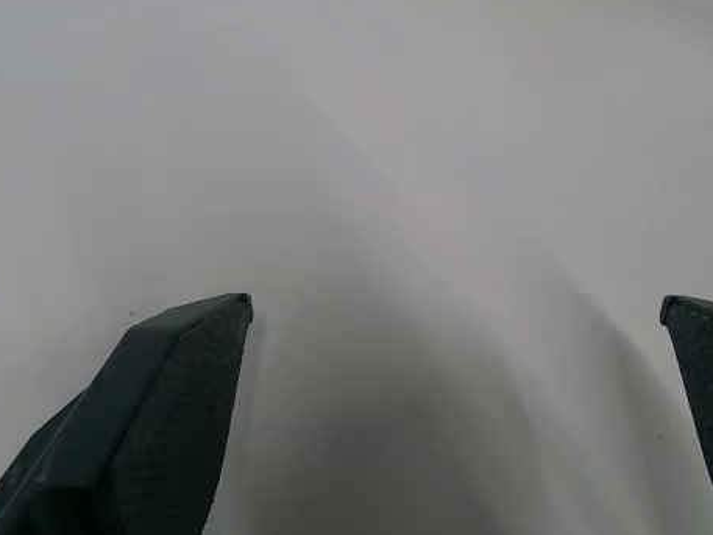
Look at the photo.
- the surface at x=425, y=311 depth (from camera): 13.2 cm.
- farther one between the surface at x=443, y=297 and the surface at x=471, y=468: The surface at x=443, y=297.
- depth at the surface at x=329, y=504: 10.2 cm.
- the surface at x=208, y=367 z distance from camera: 8.5 cm.
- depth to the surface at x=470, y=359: 12.4 cm.
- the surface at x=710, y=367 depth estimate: 8.5 cm.
